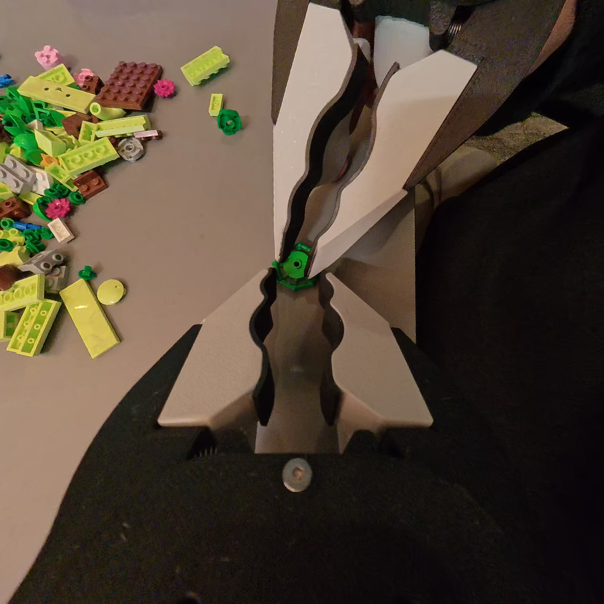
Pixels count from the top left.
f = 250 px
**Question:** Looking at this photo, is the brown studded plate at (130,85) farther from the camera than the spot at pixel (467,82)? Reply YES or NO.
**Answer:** YES

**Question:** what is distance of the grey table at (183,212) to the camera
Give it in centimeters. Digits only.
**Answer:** 16.7

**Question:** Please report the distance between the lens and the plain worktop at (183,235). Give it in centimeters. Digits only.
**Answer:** 16.3

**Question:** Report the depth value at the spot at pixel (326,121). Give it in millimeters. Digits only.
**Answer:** 109

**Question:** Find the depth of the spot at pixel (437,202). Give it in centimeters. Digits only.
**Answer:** 25.0

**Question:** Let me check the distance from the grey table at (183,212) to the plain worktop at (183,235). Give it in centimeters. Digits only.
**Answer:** 1.6

